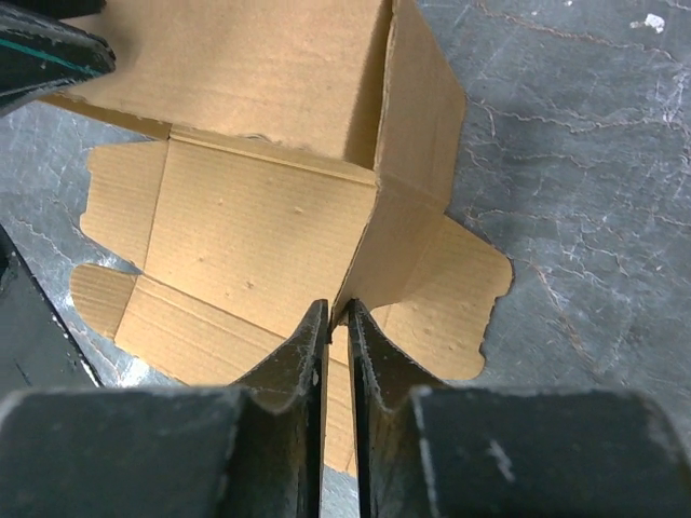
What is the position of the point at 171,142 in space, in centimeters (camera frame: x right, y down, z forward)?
(-10.9, -7.4, 26.5)

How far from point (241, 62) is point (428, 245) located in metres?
0.108

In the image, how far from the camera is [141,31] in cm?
14.9

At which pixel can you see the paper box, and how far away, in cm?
(260, 227), 23.4 cm

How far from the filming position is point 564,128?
6.73 inches

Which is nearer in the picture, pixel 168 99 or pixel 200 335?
pixel 168 99

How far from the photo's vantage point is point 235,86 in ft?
0.433

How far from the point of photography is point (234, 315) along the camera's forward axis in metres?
0.242

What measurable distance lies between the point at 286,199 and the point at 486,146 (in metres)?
0.104

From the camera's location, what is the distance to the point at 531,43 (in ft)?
0.576

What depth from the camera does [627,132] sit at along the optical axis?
16.1 cm

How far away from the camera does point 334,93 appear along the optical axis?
0.383ft

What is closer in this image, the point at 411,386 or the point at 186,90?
the point at 411,386

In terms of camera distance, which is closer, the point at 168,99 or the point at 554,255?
the point at 168,99

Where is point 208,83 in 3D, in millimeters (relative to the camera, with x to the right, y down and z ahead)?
(-44, -57, 137)

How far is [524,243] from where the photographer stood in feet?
0.585

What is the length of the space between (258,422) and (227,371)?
0.217 metres

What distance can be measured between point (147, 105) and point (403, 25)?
9.2 cm
